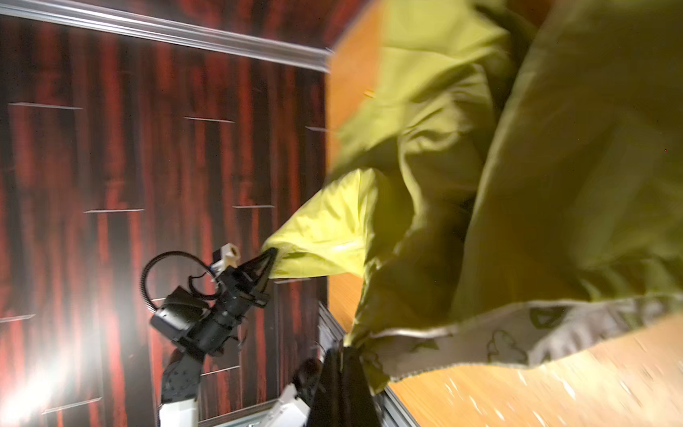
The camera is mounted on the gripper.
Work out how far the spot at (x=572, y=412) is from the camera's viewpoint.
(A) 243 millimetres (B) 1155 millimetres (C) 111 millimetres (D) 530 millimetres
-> A
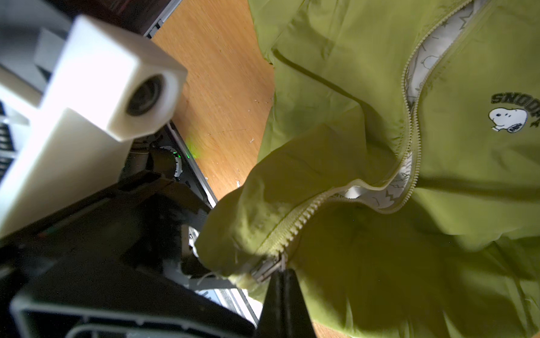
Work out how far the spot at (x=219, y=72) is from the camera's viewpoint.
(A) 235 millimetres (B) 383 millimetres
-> B
